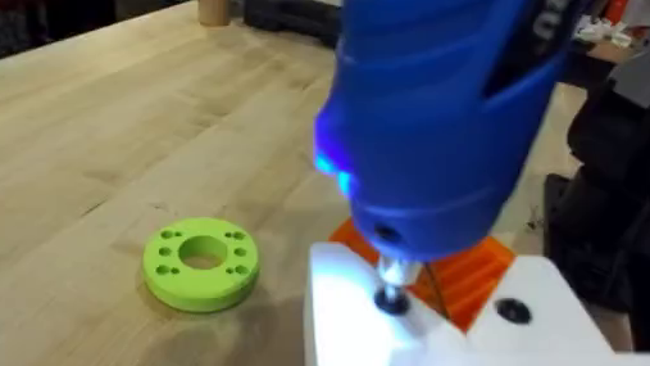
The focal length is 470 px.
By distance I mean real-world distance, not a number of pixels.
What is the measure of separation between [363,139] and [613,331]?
364 millimetres

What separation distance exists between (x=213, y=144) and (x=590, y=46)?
47.67 inches

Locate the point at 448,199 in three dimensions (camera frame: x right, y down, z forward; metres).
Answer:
(0.035, 0.005, 0.136)

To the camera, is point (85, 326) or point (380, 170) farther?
point (85, 326)

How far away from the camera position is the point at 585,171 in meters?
0.453

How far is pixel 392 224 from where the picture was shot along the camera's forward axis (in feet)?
0.476

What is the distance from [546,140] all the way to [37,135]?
0.648m

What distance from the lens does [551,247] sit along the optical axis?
18.04 inches

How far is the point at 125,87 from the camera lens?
595mm

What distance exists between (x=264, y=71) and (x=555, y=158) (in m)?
0.426

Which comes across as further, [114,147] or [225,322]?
[114,147]

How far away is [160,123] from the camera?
535 mm

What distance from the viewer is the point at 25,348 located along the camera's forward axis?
285mm

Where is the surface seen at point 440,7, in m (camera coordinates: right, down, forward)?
(0.028, -0.043, 0.117)

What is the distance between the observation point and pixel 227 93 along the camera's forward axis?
63.2 centimetres

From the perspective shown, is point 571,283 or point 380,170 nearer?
point 380,170

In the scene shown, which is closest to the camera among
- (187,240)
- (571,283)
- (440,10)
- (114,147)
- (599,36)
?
(440,10)

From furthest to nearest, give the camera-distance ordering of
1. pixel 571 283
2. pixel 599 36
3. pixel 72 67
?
1. pixel 599 36
2. pixel 72 67
3. pixel 571 283

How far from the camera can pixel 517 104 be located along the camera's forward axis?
4.88 inches

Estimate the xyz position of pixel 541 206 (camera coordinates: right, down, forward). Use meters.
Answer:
(0.238, 0.026, 0.536)

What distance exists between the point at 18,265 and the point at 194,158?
0.658 ft

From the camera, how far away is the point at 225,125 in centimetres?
56.1

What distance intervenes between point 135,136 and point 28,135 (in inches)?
4.24
